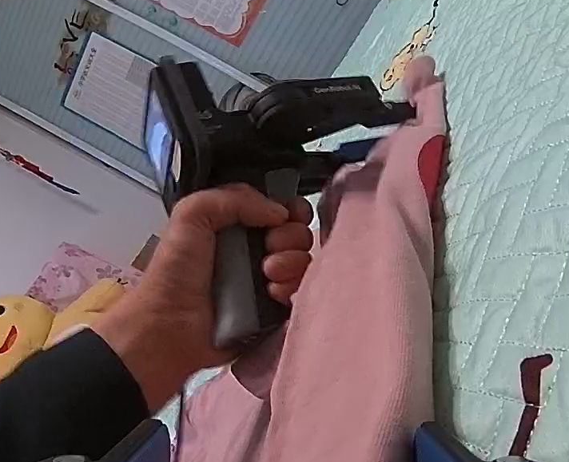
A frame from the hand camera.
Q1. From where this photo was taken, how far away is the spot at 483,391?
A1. roughly 15.9 centimeters

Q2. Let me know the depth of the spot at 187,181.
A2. roughly 34.1 centimeters

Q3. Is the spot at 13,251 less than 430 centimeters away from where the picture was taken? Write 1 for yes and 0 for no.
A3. 1

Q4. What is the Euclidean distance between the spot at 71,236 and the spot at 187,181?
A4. roughly 213.9 centimeters

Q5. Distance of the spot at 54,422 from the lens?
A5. roughly 28.5 centimeters

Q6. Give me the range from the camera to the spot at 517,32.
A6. roughly 30.2 centimeters

